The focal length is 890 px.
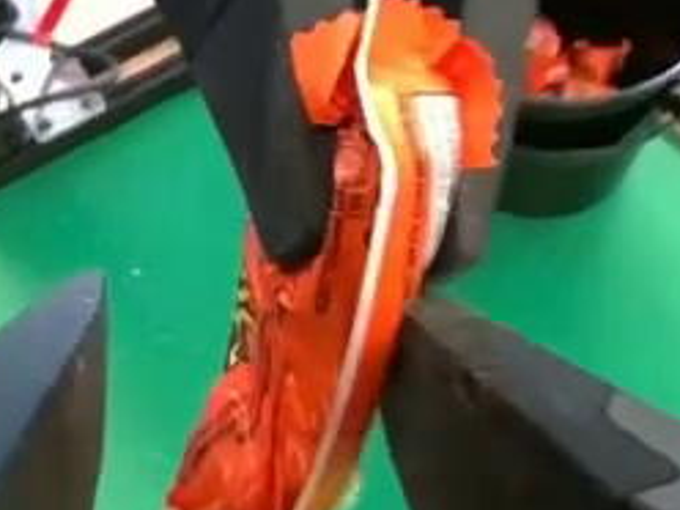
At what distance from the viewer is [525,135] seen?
449 mm

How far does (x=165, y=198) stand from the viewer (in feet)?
1.800

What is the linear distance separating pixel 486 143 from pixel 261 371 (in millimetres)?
39

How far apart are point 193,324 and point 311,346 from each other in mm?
402

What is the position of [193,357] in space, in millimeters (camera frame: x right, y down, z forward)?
(-81, 56, 489)

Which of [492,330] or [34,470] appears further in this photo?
[492,330]

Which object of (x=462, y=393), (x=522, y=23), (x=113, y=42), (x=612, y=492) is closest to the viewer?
(x=612, y=492)

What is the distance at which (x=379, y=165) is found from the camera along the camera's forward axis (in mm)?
98

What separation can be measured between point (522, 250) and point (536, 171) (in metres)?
0.058

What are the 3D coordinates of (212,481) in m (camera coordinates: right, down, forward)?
(-0.017, 0.030, 0.119)

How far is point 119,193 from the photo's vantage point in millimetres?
554

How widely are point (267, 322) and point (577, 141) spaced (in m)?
0.360

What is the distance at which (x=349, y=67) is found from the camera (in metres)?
0.101

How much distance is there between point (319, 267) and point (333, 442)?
0.80 inches

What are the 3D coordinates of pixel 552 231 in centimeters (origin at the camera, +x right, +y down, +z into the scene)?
(11.4, -1.4, 52.1)

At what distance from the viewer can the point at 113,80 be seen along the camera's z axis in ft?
1.935

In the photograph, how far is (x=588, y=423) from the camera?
0.243 feet

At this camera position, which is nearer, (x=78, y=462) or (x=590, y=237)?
(x=78, y=462)

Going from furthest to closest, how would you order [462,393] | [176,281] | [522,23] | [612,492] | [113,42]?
[113,42] → [176,281] → [522,23] → [462,393] → [612,492]

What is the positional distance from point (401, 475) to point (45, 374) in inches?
1.71

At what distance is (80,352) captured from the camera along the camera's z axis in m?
0.084

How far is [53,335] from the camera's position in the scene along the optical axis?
8.4cm
